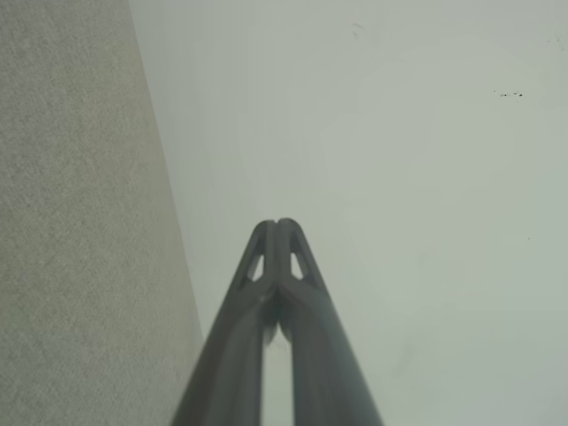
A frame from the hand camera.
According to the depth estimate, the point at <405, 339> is 81.2 cm from the camera.
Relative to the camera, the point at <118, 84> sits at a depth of 28.5 cm.
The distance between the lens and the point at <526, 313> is 77.3 cm.
